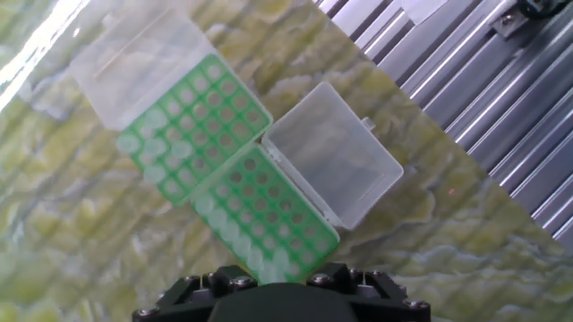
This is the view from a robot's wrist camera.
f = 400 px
distance from camera to pixel (144,84) in centimetres? A rough figure will do. Just the number. 50
distance from camera to pixel (393,176) in centimetres? A rough figure will do. Just the number. 42
distance from camera to pixel (132,148) in centimetres? A rough figure will do. Just the number. 37
distance from camera to pixel (231,76) in centimetres? A rough figure will do. Just the number. 37
distance from camera to pixel (43,120) in centimetres? A rough figure will do. Just the number. 51
distance from camera to pixel (430,248) in centimetres? A rough figure will do. Just the number. 52
What distance separates pixel (222,39) from the camera in centimetres? A rough figure will do. Just the number. 50
Length of the straight line joining pixel (231,76) and pixel (430,248) in centimetres? A rough figure will do. Just the number. 33
